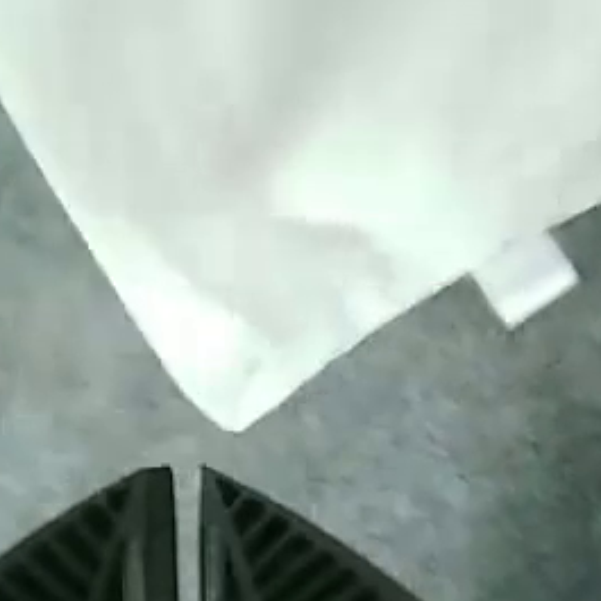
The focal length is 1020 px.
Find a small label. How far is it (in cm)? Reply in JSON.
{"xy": [531, 277], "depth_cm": 19.4}
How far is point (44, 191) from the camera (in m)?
0.183
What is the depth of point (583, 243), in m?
0.191
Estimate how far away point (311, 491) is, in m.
0.211
